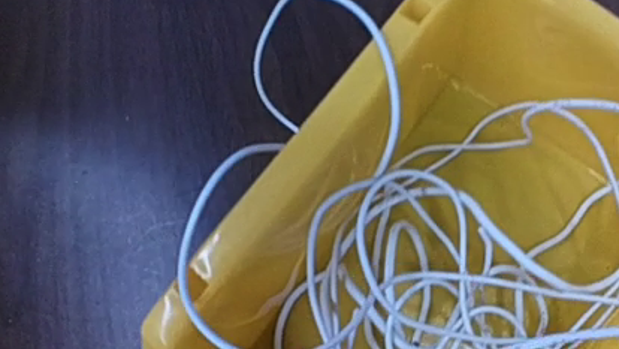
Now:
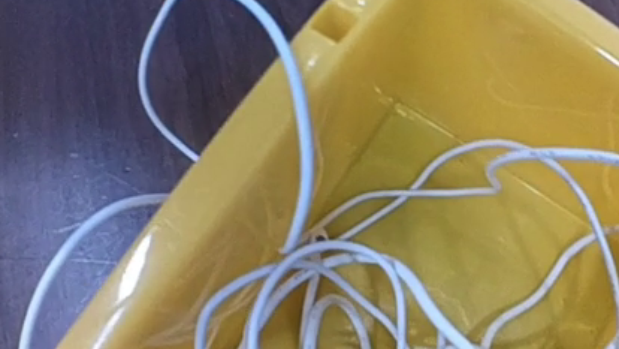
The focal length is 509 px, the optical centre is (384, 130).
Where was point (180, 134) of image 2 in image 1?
[281, 110]
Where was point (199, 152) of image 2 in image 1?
[294, 129]
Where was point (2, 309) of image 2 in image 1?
[116, 265]
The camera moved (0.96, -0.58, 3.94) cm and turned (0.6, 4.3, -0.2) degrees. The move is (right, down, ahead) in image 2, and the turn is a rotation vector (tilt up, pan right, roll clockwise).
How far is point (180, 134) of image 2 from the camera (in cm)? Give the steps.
Same point in image 1: (281, 110)
Lens distortion: too large to triangulate
Estimated depth ≈ 16.1 cm
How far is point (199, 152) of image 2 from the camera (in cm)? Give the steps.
Same point in image 1: (294, 129)
Lens distortion: too large to triangulate
Estimated depth ≈ 15.9 cm
